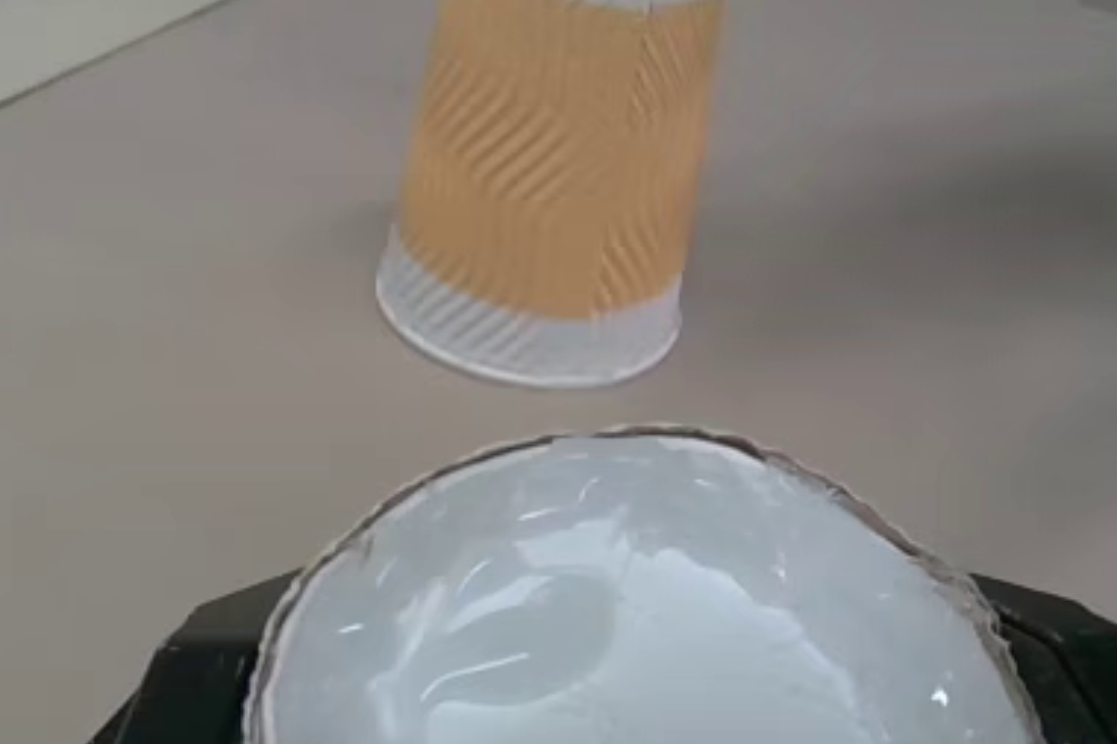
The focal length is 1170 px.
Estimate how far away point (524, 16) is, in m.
0.210
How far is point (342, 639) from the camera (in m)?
0.069
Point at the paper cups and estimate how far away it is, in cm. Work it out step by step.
Location: (559, 133)
Edge pixels: (415, 106), (702, 169)
Size in pixels = sqrt((702 - 415)**2 + (169 - 106)**2) = 294 px
True size ~ 6.0 cm
Distance from the camera = focal length * true size / size in pixels = 1170 * 6.0 / 294 = 23.9 cm
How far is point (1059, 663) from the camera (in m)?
0.072
